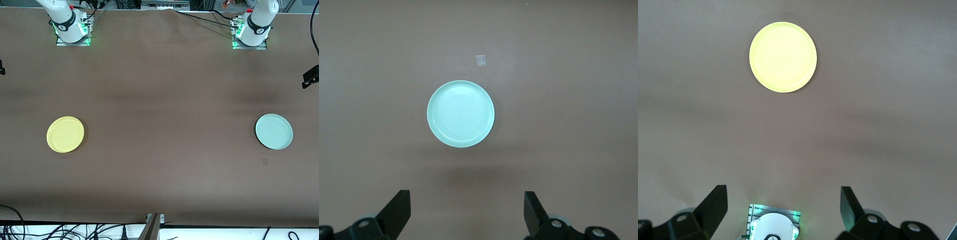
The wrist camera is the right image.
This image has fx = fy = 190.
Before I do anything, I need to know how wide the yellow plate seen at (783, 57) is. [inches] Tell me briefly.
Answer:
I'd put it at 7.4 inches.
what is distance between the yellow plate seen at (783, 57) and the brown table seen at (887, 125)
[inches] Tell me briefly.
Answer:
Around 14.8 inches, point to point.
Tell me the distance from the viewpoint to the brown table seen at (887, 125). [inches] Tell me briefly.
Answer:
Roughly 23.5 inches.
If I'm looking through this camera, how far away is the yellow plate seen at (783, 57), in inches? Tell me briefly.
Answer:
It's 21.3 inches away.
